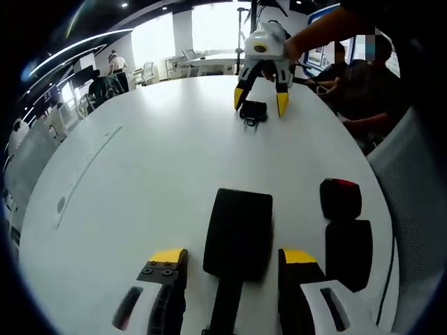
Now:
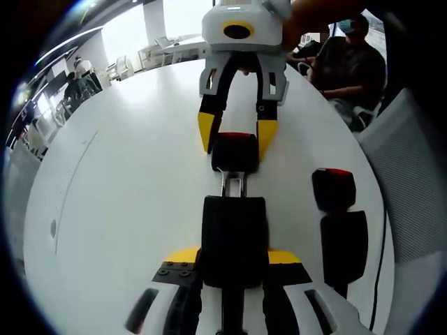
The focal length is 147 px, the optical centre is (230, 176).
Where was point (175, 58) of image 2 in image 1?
[200, 72]
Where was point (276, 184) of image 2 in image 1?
[285, 190]
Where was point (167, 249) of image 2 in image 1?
[171, 238]
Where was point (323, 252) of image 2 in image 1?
[327, 259]
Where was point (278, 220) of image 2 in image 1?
[283, 223]
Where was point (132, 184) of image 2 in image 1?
[148, 176]
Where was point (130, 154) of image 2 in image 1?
[150, 150]
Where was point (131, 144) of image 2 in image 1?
[152, 142]
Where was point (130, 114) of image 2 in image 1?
[154, 117]
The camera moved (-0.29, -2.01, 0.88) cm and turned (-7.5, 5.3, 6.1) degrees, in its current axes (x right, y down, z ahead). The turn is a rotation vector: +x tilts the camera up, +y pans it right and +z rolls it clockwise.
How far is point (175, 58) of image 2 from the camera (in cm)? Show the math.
Same point in image 1: (200, 72)
Lens distortion: too large to triangulate
Depth: about 116.2 cm
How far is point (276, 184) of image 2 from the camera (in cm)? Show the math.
Same point in image 1: (285, 190)
Lens distortion: small
Corrected for the turn = (285, 190) rotated by (7.5, -5.3, -6.1) degrees = (270, 166)
Parallax in y = 166 - 184 = -18 px
Pixels from centre = 166 - 176 = -10 px
Depth = (focal length * move down - pixels from centre * move ahead) / parallax = (147 * (-2.01) - (-10) * 0.88) / (-18) = (-295.47 - (-8.8)) / (-18) = -286.67 / (-18) = 15.9 cm
